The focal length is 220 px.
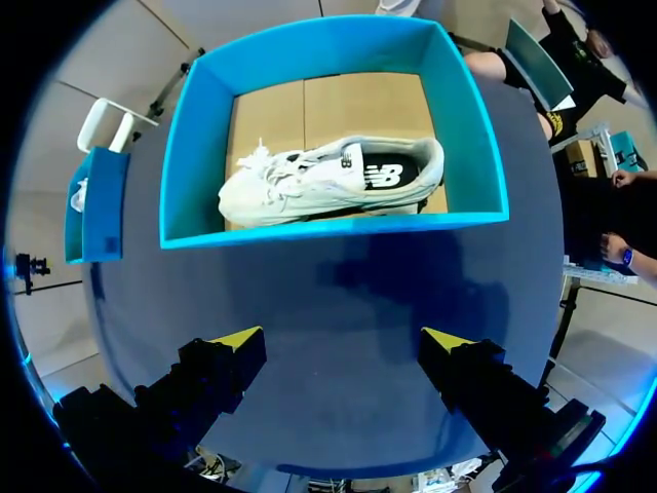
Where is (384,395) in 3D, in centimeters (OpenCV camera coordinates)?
(7.5, 25.6, 32.0)

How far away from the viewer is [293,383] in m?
0.330

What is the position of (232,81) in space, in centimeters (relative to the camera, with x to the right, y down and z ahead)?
(-19.6, -30.4, 25.6)

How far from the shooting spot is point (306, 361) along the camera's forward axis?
12.80 inches

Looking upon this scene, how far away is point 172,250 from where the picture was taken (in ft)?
1.097

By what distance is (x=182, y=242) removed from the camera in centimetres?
18.2

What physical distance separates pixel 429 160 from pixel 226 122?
347 mm

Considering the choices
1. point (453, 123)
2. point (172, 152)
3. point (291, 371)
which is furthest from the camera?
point (291, 371)

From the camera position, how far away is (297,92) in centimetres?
29.7

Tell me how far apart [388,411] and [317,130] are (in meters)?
0.508

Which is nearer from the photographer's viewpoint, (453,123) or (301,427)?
(453,123)

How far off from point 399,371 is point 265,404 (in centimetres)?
27.5

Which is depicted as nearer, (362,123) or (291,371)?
(362,123)

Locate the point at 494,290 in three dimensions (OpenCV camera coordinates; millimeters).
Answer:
(257, 64, 298)

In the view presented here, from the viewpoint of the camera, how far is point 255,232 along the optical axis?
0.174m

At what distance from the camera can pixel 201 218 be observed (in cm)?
25.9

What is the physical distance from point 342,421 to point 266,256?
0.346 metres

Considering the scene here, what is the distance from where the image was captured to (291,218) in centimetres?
23.7

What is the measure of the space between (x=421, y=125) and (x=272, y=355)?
45.7 centimetres

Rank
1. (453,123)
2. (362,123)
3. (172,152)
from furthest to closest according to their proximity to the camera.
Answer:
(362,123) → (453,123) → (172,152)

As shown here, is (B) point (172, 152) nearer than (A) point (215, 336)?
Yes

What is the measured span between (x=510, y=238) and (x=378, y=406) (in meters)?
0.382

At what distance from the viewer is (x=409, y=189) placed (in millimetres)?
204
